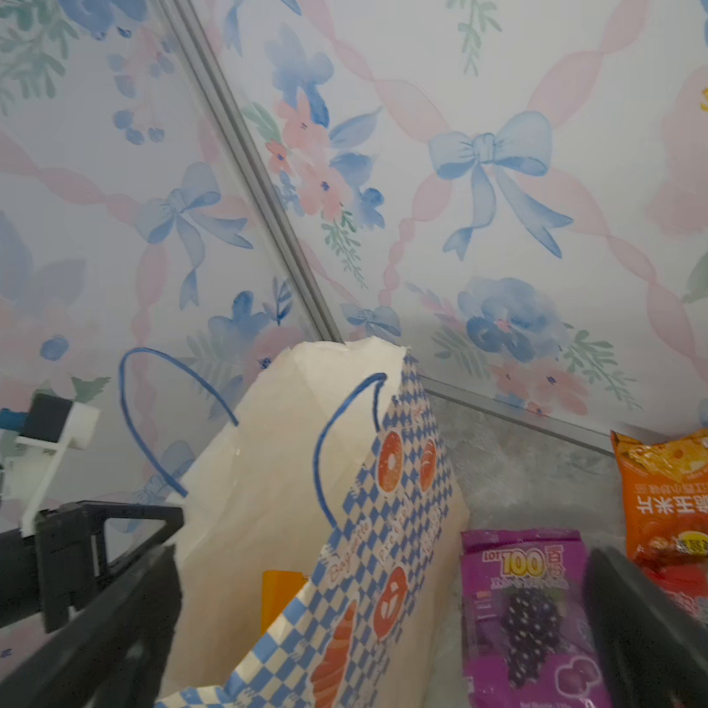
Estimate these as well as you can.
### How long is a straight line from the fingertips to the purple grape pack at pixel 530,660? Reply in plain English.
The distance from the fingertips to the purple grape pack at pixel 530,660 is 15.4in.

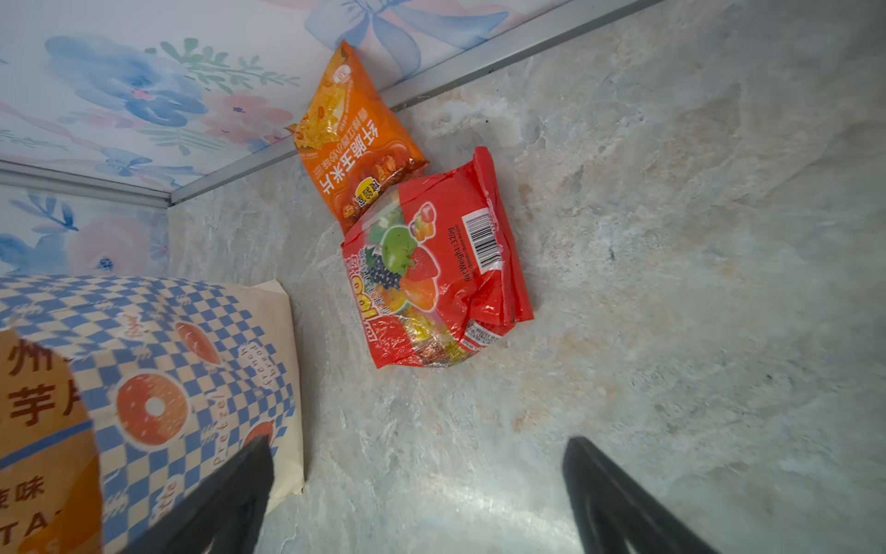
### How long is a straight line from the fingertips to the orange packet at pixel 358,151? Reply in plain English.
The distance from the fingertips to the orange packet at pixel 358,151 is 10.9in.

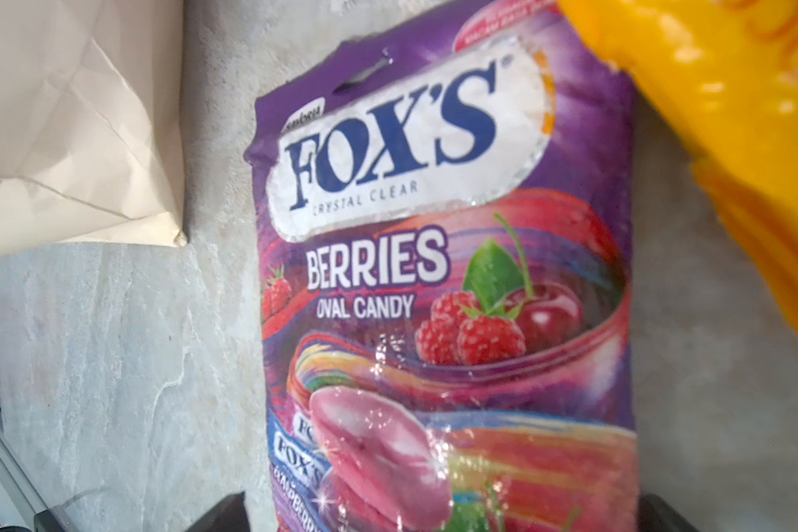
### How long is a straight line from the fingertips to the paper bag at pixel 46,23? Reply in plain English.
The distance from the fingertips to the paper bag at pixel 46,23 is 6.8in.

